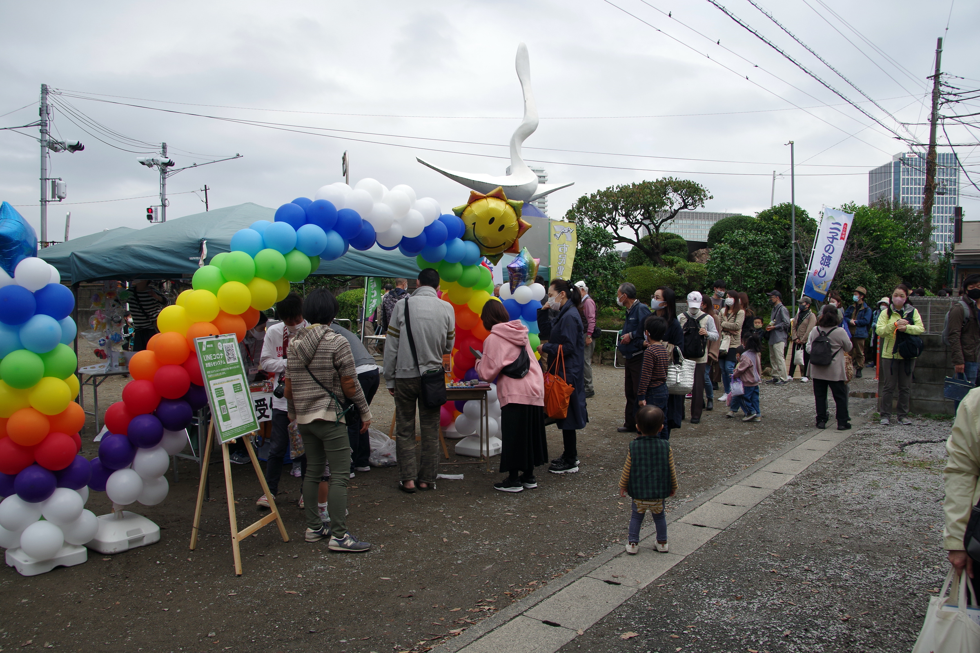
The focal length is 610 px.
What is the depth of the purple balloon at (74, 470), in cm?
407.4
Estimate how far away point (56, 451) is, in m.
3.90
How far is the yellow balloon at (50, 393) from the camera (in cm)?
384.0
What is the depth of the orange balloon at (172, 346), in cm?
439.1
